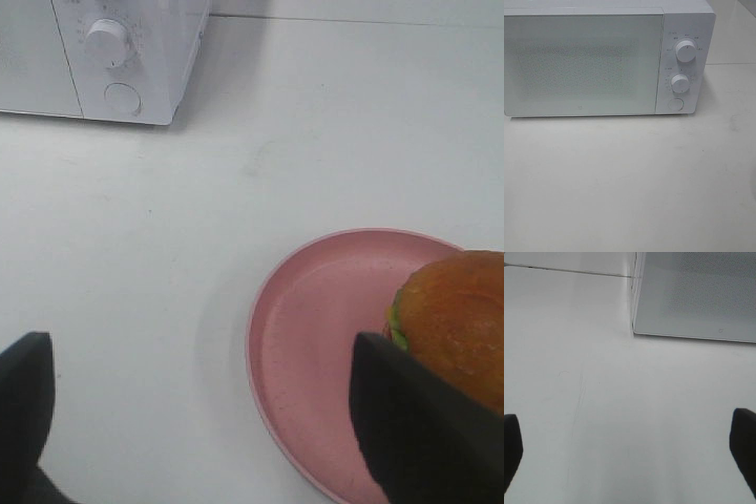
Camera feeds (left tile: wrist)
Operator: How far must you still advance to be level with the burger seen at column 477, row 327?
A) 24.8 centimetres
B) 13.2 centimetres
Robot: B
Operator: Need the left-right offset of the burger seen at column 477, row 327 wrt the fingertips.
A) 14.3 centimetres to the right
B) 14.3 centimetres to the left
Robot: A
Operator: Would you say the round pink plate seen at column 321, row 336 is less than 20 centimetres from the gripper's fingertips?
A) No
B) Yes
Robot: A
